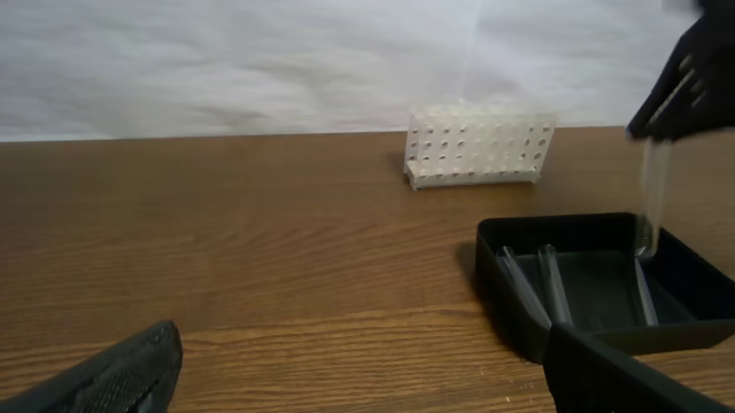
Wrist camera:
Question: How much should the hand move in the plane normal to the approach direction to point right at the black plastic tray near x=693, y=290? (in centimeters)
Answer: right: 28.1 cm; down: 13.0 cm

